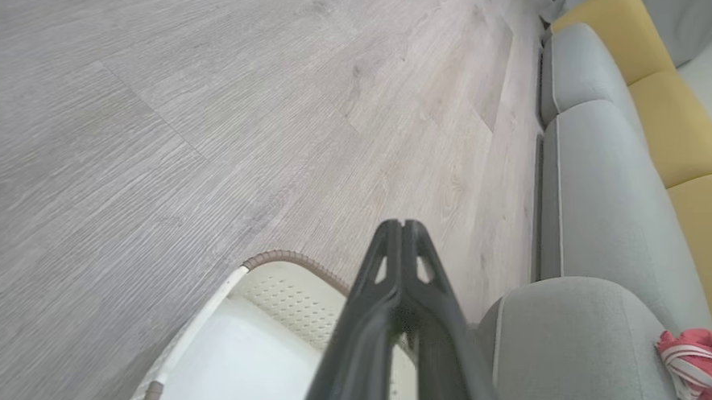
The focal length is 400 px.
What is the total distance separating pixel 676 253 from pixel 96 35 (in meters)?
1.386

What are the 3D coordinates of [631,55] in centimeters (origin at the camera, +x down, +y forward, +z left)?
(-99.5, 240.7, -188.5)

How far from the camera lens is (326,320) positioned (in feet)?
1.619

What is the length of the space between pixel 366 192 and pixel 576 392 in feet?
1.607

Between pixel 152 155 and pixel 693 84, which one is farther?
pixel 693 84

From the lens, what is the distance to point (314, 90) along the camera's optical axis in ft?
2.652

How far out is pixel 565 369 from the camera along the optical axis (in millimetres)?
563

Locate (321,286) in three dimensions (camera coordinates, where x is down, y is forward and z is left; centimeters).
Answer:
(9.9, 46.6, 3.8)

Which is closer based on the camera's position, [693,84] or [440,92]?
[440,92]

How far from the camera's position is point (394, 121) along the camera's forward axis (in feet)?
3.147

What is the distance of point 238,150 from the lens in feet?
2.085

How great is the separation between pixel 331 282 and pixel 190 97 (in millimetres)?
364

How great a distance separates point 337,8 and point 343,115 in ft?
1.103

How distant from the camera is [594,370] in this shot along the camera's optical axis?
20.98 inches

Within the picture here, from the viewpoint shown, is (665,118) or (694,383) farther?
(665,118)

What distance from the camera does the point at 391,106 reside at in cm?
98.1

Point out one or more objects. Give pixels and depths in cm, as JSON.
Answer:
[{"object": "seat", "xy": [584, 381], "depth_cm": 53.2}]

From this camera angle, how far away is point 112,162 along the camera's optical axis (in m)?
0.512
